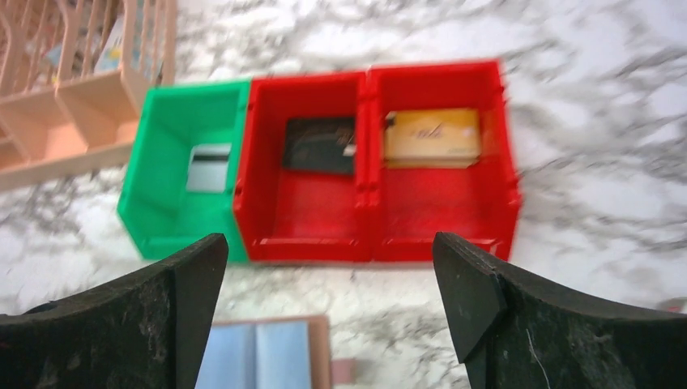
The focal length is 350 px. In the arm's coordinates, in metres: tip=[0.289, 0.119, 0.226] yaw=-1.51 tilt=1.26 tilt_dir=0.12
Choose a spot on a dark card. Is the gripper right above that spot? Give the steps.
Dark card: pixel (321, 138)
Spot straight below the gripper: (377, 294)
Gap right in the picture ≈ -0.054 m
Gap up in the picture ≈ 0.168 m
Picture right, in the arm's axes = (cos(yaw), sin(yaw)) = (cos(-1.51), sin(-1.51)) = (0.061, -0.998)
Picture up, in the arm's axes = (-sin(yaw), cos(yaw)) = (0.998, 0.061)
Move = gap right × picture right + gap up × picture up = -0.054 × (0.061, -0.998) + 0.168 × (0.998, 0.061) = (0.164, 0.064) m
Goal = tip + move = (0.289, 0.119) + (0.164, 0.064) = (0.453, 0.183) m
Distance to move = √(0.164² + 0.064²) = 0.176 m
Lined up (within 0.02 m)? 0.176 ≥ 0.02, so no
